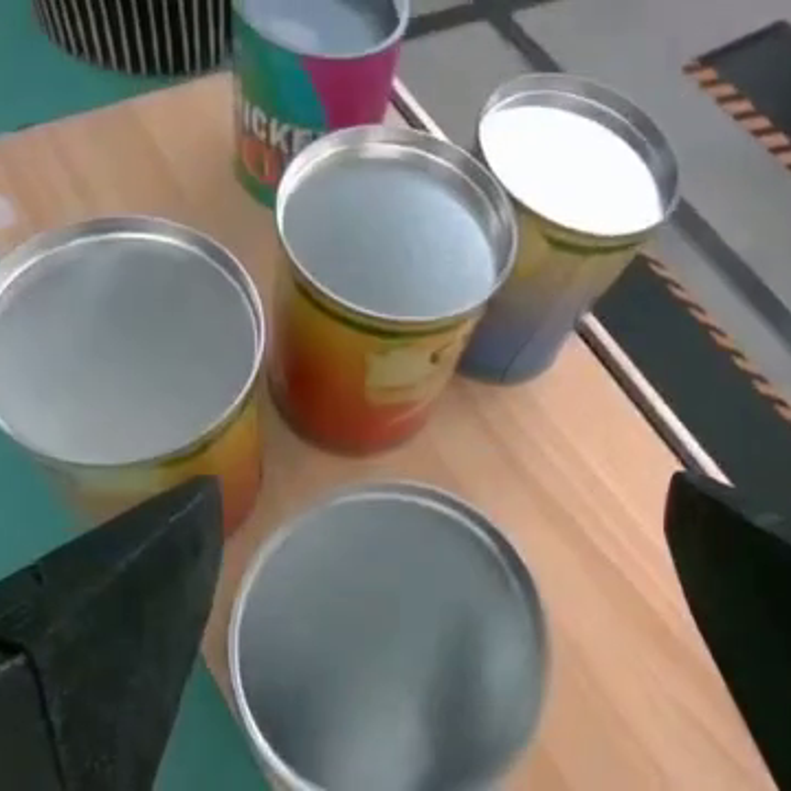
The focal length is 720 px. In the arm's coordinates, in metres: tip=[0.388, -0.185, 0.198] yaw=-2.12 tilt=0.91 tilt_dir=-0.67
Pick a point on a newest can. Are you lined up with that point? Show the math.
Newest can: pixel (387, 638)
Going straight down, the gripper lands at: (410, 597)
Gap right in the picture ~ -0.005 m
Gap up in the picture ~ -0.008 m
Picture right, in the arm's axes = (cos(yaw), sin(yaw)) = (cos(-2.12), sin(-2.12)) = (-0.522, -0.853)
Picture up, in the arm's axes = (-sin(yaw), cos(yaw)) = (0.853, -0.522)
Move = gap right * picture right + gap up * picture up = -0.005 * (-0.522, -0.853) + (-0.008) * (0.853, -0.522) = (-0.004, 0.008) m
Goal = tip + move = (0.388, -0.185) + (-0.004, 0.008) = (0.384, -0.177) m
Distance to move = sqrt((-0.004)**2 + 0.008**2) = 0.009 m
Lined up (within 0.02 m)? 0.009 < 0.02, so yes
